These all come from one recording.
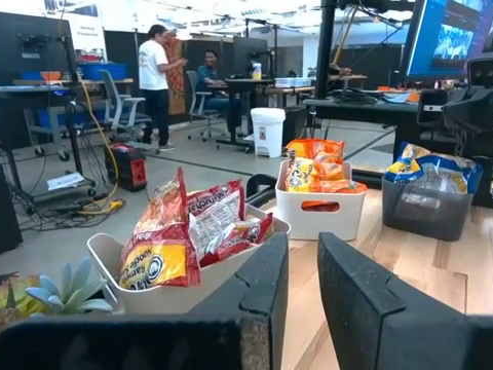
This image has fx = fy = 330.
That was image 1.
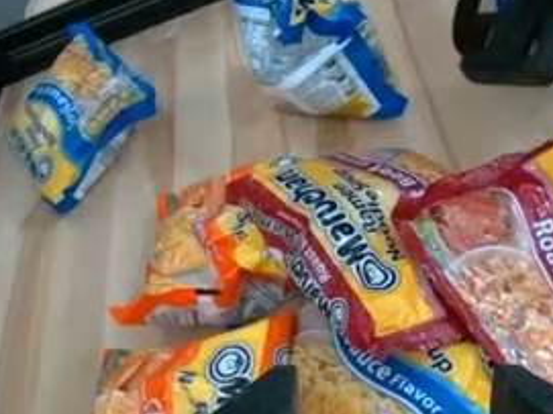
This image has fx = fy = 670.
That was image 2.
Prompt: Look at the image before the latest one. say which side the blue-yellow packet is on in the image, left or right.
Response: right

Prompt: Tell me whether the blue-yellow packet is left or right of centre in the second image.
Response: left

